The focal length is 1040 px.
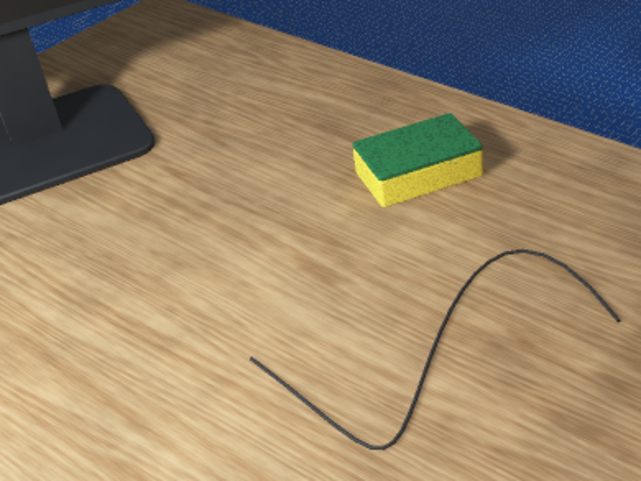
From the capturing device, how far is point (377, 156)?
1.035m

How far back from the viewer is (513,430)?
782 millimetres

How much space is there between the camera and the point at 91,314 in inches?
37.71

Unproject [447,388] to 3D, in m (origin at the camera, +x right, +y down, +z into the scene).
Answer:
(0.102, 0.119, 0.827)

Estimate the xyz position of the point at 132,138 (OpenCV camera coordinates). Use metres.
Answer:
(-0.204, -0.110, 1.171)

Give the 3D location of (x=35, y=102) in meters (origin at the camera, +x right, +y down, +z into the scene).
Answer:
(-0.306, -0.148, 1.172)

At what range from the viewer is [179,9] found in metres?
1.440

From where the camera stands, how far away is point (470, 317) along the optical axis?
88.9 cm

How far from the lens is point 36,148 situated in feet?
3.863

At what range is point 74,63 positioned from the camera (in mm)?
1350

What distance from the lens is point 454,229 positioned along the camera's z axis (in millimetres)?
990

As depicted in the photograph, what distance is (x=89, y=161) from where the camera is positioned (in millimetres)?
1144
